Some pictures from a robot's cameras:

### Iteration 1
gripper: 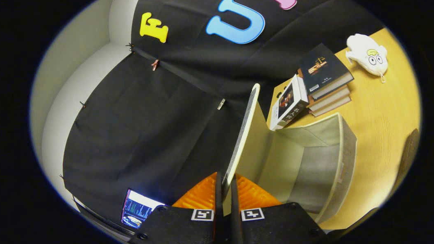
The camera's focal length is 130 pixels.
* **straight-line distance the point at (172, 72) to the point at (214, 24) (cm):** 66.3
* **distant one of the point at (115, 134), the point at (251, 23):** point at (115, 134)
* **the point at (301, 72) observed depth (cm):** 46.4
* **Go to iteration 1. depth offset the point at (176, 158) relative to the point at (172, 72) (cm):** -16.0
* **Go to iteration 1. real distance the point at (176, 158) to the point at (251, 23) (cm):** 113.8

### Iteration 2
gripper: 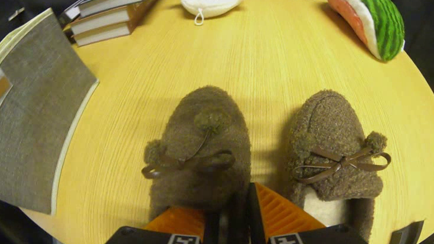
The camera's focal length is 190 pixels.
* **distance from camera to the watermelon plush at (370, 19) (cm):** 23.1
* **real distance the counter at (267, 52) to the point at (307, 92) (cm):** 10.7

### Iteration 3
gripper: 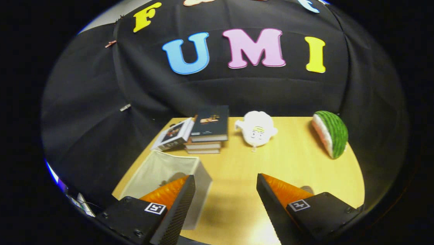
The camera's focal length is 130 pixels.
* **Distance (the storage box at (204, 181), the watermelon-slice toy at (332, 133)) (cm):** 54.0
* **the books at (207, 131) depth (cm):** 53.2

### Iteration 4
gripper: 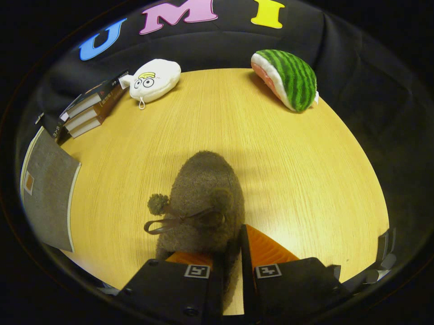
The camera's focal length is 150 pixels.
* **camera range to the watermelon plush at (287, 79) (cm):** 24.1
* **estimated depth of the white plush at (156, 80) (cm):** 31.4
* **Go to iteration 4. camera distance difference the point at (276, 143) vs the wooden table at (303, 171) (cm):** 3.9
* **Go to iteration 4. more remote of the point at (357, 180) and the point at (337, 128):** point at (337, 128)
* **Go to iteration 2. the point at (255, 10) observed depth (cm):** 38.5
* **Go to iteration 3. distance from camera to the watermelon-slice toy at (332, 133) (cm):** 35.7
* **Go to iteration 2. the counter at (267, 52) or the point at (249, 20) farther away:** point at (249, 20)
